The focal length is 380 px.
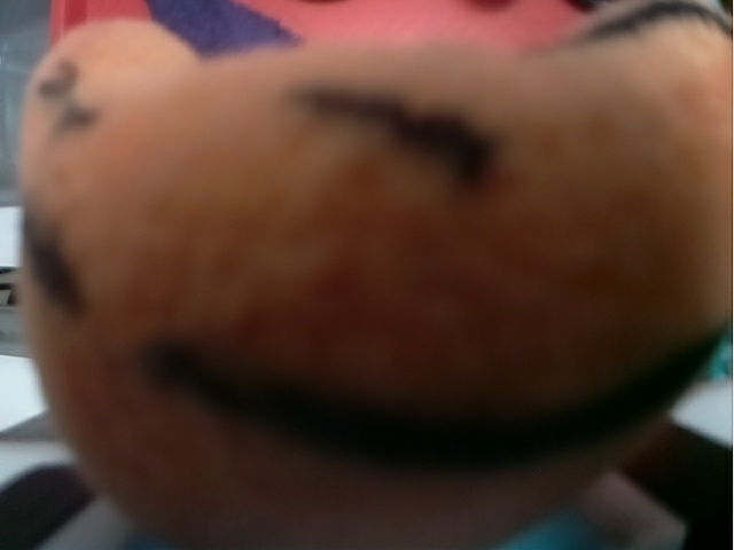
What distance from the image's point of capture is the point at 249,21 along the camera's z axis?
215 mm
